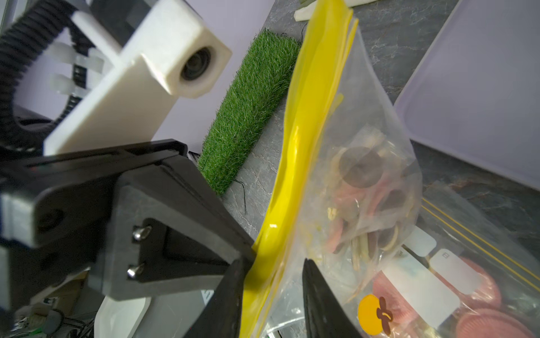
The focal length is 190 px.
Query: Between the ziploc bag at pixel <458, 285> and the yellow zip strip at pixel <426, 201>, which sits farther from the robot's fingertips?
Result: the yellow zip strip
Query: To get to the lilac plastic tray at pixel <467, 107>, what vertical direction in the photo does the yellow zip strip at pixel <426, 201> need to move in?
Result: up
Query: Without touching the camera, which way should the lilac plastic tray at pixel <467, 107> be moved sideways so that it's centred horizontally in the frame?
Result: left
